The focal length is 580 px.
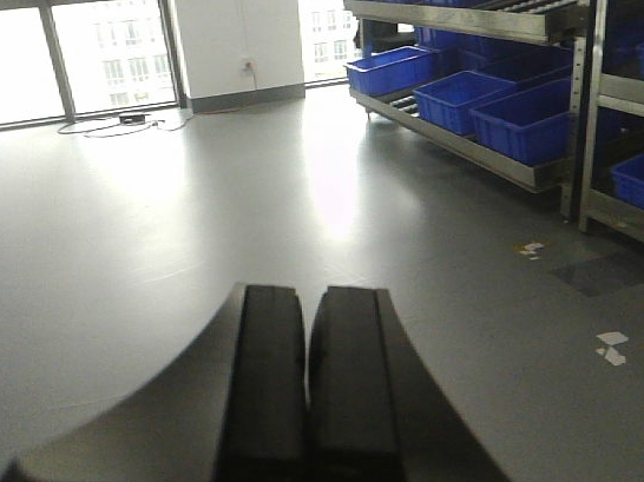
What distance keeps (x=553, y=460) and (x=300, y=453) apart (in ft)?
4.457

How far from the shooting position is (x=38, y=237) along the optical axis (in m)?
2.292

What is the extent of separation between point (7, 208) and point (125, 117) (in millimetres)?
1469

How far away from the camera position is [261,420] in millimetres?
84

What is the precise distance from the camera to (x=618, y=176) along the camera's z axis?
193.1 cm

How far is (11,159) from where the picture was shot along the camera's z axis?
10.565ft

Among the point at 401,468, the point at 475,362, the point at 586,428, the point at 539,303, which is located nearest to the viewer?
the point at 401,468

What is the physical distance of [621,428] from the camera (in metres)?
1.346

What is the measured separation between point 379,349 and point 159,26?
14.077ft

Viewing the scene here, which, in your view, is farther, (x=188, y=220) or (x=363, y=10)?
(x=363, y=10)

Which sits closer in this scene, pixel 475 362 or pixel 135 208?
pixel 475 362

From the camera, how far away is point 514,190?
246.1cm

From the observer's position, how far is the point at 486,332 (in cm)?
165.0

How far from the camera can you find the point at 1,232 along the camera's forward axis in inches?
92.17

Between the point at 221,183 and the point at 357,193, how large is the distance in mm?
663

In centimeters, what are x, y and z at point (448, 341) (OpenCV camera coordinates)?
(34.3, 27.0, 162.5)

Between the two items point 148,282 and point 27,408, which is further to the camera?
point 148,282

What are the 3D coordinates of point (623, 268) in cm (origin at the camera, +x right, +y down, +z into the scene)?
(95.1, 8.2, 191.2)

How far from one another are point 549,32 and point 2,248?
83.67 inches

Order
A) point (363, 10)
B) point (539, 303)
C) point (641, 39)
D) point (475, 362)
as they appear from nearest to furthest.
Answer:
point (475, 362)
point (539, 303)
point (641, 39)
point (363, 10)

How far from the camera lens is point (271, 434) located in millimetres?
82

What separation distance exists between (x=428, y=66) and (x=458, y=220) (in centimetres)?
128.6

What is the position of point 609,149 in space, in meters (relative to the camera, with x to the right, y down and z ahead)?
(1.020, -0.331, 2.115)
